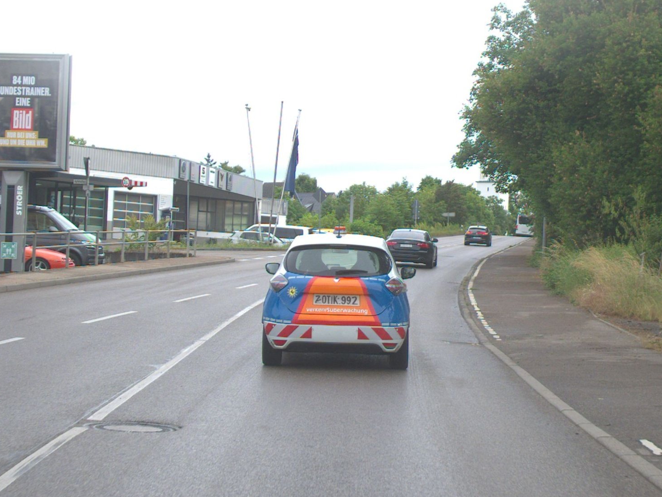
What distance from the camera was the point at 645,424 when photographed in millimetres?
12600

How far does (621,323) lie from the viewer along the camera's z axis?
26995mm

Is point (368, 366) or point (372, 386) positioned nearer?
point (372, 386)

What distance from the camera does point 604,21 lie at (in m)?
42.8

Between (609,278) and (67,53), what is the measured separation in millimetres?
14465

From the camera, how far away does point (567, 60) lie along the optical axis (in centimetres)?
4285

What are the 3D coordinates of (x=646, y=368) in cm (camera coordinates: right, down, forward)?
(368, 139, 1800)

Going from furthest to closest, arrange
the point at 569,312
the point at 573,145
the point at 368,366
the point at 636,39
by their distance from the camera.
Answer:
1. the point at 573,145
2. the point at 636,39
3. the point at 569,312
4. the point at 368,366

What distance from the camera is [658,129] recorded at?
127ft

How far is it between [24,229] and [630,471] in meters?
29.3

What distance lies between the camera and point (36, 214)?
125 ft

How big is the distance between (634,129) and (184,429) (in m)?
31.7

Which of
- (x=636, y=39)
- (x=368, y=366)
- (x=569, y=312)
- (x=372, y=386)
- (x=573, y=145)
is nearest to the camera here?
(x=372, y=386)

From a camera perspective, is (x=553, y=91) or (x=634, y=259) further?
(x=553, y=91)

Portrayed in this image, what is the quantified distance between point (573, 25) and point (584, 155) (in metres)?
4.27

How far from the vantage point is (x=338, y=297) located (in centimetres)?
1692

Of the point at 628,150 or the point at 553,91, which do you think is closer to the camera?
the point at 628,150

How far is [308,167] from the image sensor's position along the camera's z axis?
75.3 metres

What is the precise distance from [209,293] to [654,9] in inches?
695

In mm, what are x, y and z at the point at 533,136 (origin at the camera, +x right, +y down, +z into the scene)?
(5981, -3291, 45695)

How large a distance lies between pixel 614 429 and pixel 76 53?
27.8m

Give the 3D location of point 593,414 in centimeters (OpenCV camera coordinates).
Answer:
(230, 144, 1352)

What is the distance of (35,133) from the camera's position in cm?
3809
